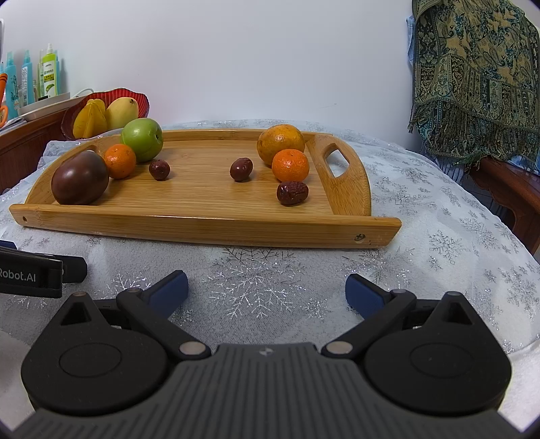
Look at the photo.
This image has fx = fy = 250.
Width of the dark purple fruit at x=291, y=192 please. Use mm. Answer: Approximately 27 mm
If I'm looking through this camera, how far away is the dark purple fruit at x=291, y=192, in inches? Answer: Approximately 8.1 in
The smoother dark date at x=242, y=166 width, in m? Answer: Approximately 0.026 m
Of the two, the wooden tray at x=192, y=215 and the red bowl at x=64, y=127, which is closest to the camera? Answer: The wooden tray
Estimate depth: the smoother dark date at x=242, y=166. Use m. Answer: Approximately 0.242 m
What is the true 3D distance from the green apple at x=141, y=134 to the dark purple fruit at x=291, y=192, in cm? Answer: Approximately 19.7 cm
